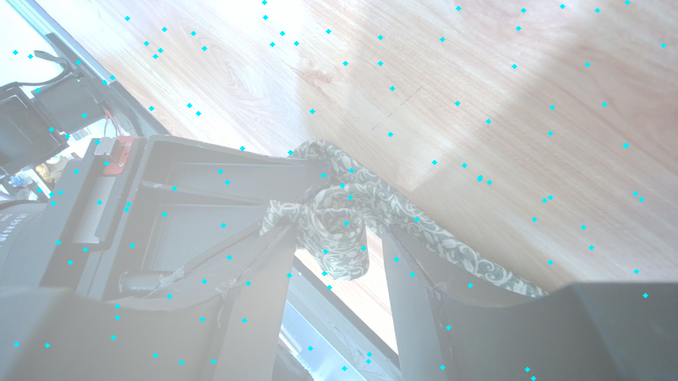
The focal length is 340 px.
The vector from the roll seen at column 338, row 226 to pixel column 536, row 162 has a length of 7.6 centimetres.
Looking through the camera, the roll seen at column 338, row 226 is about 14.1 centimetres away.
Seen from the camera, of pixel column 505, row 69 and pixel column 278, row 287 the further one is pixel column 278, row 287.
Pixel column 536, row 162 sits 9.3 centimetres from the camera.
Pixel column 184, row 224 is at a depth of 14.3 centimetres.
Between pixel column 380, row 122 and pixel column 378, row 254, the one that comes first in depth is pixel column 380, row 122.
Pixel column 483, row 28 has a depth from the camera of 8.2 centimetres.
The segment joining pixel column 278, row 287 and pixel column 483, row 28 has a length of 10.9 centimetres.
